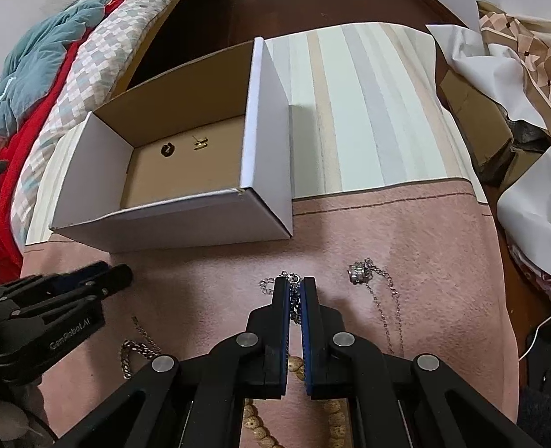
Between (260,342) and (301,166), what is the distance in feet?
0.466

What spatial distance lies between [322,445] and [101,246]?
8.86 inches

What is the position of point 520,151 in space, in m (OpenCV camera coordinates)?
(0.475, -0.138, 0.356)

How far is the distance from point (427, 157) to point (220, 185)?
6.10 inches

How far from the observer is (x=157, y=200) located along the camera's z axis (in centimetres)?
22.5

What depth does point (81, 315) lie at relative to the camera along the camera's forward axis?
11.4cm

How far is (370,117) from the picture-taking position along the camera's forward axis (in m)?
0.188

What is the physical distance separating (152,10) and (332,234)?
945 millimetres

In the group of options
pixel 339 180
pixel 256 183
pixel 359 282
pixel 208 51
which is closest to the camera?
pixel 256 183

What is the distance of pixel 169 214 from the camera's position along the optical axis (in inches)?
5.31

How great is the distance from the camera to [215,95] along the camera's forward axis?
203 mm

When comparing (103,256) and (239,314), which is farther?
(103,256)

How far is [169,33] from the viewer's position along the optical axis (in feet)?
4.614

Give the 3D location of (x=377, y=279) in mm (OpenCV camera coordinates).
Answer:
(59, 33, 150)

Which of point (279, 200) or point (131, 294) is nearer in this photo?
point (279, 200)

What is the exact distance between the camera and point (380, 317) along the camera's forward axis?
14.2 cm

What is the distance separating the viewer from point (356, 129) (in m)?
0.188
